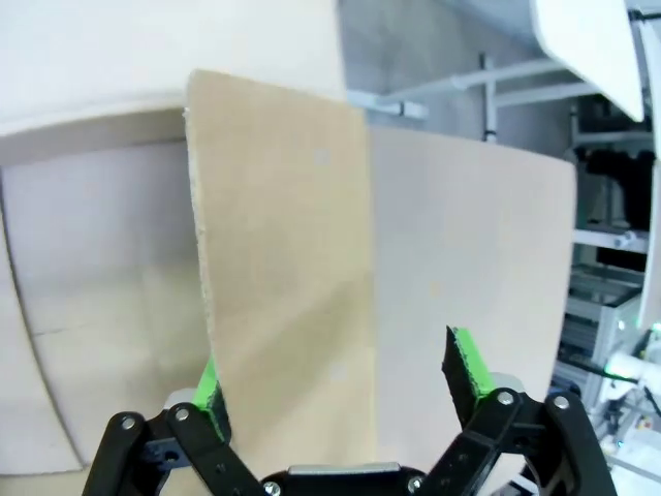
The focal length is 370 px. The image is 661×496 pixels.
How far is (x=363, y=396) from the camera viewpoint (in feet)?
0.724

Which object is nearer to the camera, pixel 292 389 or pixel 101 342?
pixel 292 389

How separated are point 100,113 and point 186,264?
140mm

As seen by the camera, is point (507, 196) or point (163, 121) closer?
point (163, 121)

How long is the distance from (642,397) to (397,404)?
6.953ft

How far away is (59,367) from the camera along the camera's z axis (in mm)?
223

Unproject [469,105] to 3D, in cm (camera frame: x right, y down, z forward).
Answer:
(59.1, -64.3, 145.7)

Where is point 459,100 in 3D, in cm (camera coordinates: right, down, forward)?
(53.3, -64.8, 142.4)

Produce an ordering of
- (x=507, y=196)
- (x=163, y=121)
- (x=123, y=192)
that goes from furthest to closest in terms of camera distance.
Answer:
(x=507, y=196)
(x=123, y=192)
(x=163, y=121)

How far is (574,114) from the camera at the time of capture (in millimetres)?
1843

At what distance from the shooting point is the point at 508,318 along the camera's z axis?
1.517 feet

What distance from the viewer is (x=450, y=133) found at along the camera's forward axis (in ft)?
4.679

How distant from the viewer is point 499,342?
1.513ft

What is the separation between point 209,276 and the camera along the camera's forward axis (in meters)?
0.130

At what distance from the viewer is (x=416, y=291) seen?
1.231ft

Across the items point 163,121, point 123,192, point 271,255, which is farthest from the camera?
point 123,192

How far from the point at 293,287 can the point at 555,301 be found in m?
0.522

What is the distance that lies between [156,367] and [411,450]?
31.8 centimetres

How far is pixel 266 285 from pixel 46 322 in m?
0.198

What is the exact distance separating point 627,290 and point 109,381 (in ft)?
5.859

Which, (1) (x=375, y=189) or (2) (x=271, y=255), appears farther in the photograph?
(1) (x=375, y=189)

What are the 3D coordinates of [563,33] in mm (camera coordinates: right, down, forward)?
(394, -378, 473)

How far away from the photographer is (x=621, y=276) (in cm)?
152.7
